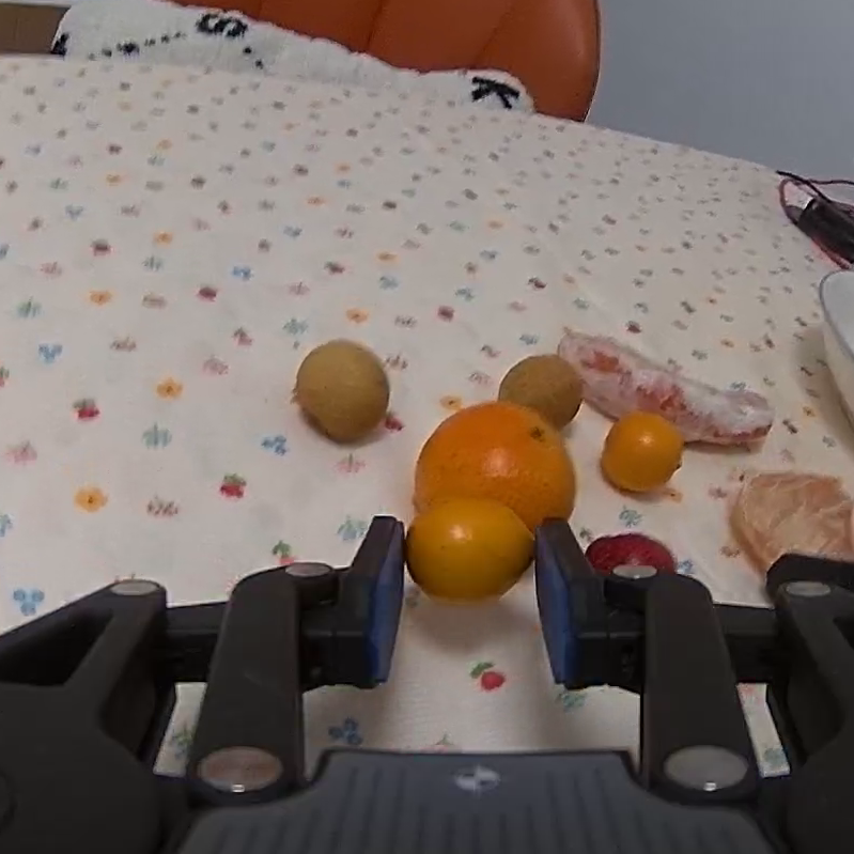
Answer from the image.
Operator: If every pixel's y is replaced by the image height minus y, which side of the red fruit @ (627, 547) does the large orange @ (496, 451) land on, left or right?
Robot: Left
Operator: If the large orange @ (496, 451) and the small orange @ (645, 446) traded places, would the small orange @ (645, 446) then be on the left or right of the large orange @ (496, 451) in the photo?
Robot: Left
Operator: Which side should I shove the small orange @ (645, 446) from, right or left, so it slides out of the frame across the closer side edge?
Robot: Left
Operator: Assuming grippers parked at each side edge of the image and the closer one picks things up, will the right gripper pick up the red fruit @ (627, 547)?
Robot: Yes
